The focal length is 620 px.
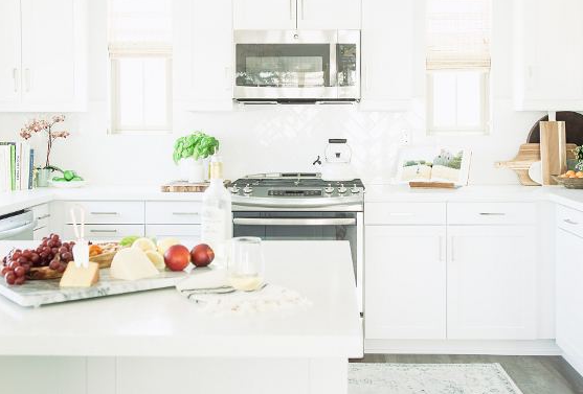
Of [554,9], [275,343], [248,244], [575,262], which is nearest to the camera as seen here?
[275,343]

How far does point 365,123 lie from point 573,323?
1.79 meters

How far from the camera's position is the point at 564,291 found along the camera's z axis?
3.25 metres

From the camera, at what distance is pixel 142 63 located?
430 centimetres

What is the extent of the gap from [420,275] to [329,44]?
148cm

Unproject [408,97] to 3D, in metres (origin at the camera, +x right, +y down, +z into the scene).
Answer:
(0.72, -0.61, 3.74)

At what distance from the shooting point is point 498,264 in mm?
3477

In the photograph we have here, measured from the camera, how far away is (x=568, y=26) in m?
3.67

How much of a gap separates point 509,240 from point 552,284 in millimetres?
351

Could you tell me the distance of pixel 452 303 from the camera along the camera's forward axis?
11.5ft

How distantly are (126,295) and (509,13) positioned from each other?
11.5ft

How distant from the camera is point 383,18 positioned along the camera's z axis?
3.71 meters

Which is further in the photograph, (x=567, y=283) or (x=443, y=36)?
(x=443, y=36)

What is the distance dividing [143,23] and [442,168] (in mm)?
2220

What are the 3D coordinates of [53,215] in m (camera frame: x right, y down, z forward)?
(-1.40, 0.11, 3.66)

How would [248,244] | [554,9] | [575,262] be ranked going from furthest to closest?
[554,9] → [575,262] → [248,244]

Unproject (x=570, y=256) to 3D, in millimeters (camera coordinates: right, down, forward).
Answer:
(1447, 309, 3147)

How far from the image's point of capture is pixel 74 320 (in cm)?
116

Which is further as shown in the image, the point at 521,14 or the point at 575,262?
the point at 521,14

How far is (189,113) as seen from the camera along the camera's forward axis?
420cm

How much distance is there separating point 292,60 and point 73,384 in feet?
8.99

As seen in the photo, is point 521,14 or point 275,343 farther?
point 521,14

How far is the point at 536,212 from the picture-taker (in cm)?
345
